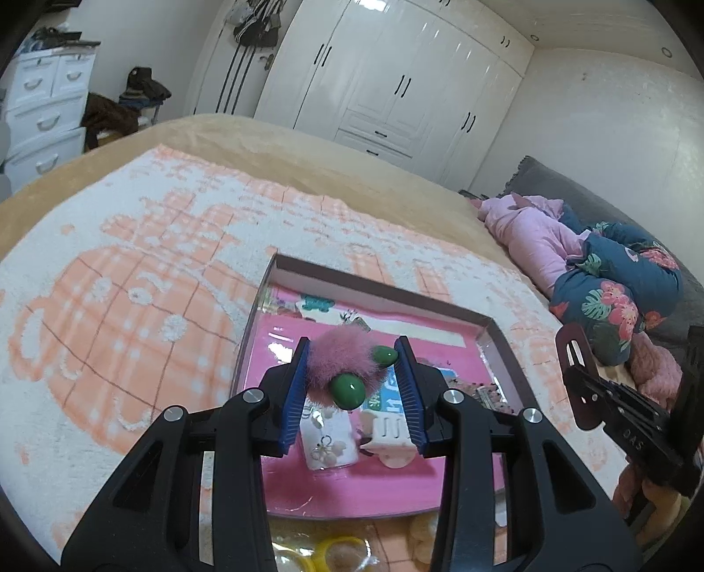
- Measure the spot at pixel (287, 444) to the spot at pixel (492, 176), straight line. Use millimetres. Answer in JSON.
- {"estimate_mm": 3037}
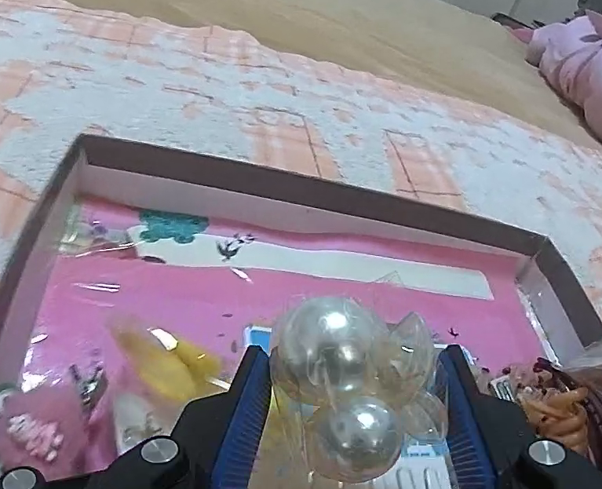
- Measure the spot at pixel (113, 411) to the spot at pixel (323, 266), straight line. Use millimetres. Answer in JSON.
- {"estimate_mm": 145}
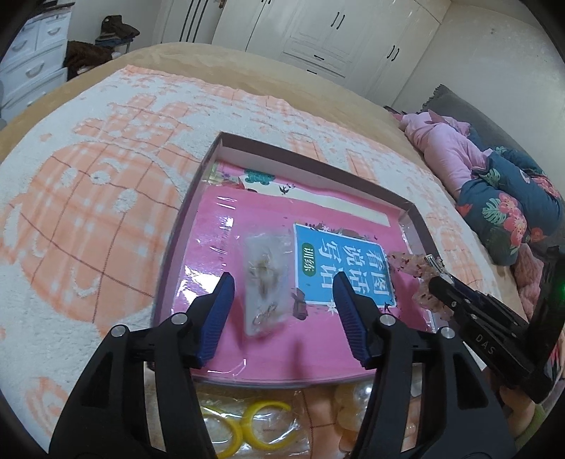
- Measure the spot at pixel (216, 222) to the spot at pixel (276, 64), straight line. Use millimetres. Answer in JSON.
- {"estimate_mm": 1256}
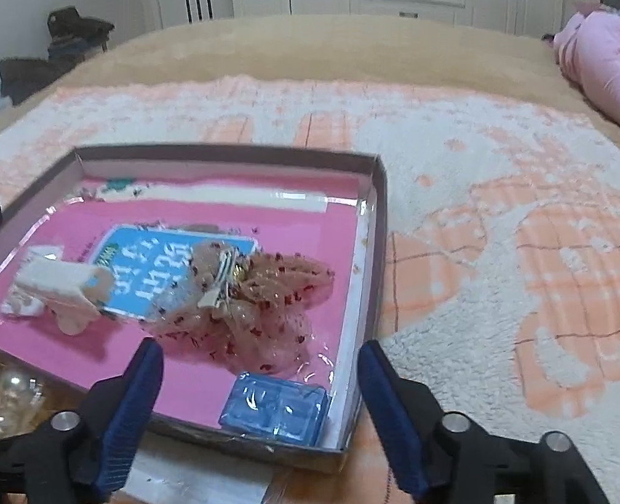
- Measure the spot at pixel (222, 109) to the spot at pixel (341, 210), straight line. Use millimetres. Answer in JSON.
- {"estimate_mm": 263}
